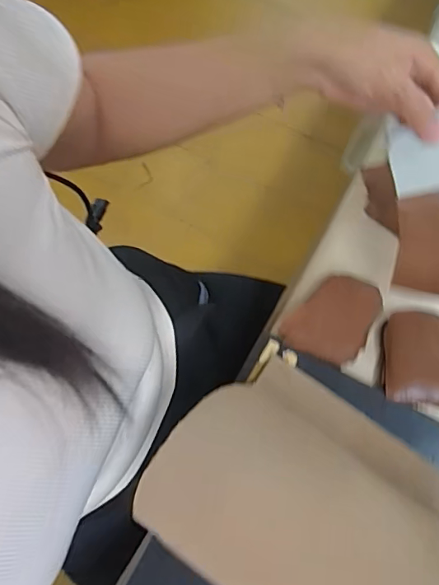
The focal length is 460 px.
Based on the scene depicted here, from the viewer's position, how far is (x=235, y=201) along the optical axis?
1407mm

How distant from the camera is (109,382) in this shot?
0.261 meters

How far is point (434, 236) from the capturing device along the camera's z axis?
33.7 centimetres

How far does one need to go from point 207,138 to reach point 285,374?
1.086 meters

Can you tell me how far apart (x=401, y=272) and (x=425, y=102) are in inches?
5.22

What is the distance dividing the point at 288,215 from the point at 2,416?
121.5 cm

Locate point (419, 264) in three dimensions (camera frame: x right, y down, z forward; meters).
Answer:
(0.168, -0.024, 0.353)

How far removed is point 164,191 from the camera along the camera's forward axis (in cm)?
143.3

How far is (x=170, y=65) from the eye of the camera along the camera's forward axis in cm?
36.4

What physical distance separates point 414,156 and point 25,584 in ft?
1.799

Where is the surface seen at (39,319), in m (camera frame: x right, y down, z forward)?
(-0.076, 0.012, 0.234)

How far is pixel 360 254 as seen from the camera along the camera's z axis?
0.442 metres

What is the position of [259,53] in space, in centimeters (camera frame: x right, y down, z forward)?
(3.5, -17.6, 34.2)

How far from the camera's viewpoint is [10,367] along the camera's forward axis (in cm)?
22.7

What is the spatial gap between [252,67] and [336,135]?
0.959m

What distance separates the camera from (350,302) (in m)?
0.407

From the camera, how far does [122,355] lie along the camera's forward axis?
274 mm

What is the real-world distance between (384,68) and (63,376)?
273mm
